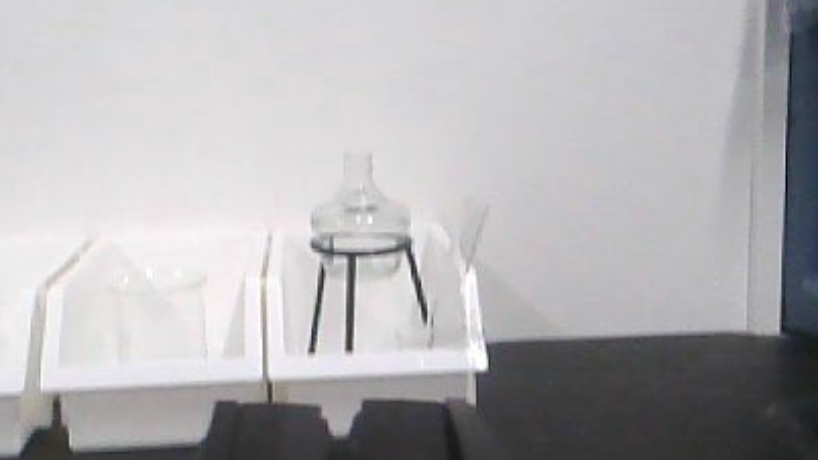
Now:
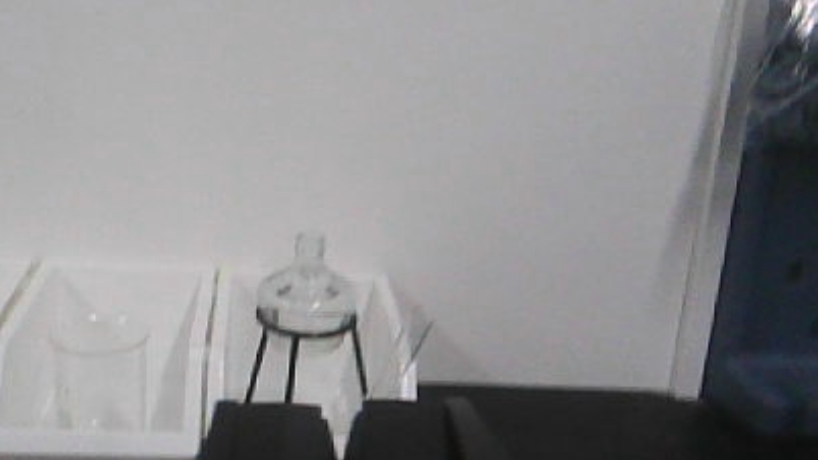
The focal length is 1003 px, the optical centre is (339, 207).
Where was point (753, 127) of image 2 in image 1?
[795, 8]
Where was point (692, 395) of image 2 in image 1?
[773, 330]
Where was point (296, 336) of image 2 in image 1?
[352, 256]
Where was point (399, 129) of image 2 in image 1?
[438, 71]
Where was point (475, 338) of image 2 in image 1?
[538, 283]
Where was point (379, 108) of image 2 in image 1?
[415, 52]
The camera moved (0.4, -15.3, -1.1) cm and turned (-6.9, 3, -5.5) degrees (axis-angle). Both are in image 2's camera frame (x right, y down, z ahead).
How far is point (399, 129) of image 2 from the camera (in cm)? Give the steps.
Same point in image 1: (438, 71)
Lens distortion: small
With the camera's turn undone = (438, 71) rotated by (6.9, -3, 5.5) degrees = (406, -46)
Parallax in y = -46 - 129 = -175 px
Pixels from centre = -46 - 207 = -253 px
Depth = (focal length · move down - pixels from centre · move ahead) / parallax = (1003 · (-15.3) - (-253) · (-1.1)) / (-175) = (-15345.9 - 278.3) / (-175) = -15624.2 / (-175) = 89.3 cm
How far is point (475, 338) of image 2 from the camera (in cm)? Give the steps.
Same point in image 1: (538, 283)
Lens distortion: small
With the camera's turn undone = (538, 283) rotated by (6.9, -3, 5.5) degrees = (481, 178)
Parallax in y = 178 - 338 = -160 px
Pixels from centre = 178 - 207 = -29 px
Depth = (focal length · move down - pixels from centre · move ahead) / parallax = (1003 · (-15.3) - (-29) · (-1.1)) / (-160) = (-15345.9 - 31.9) / (-160) = -15377.8 / (-160) = 96.1 cm
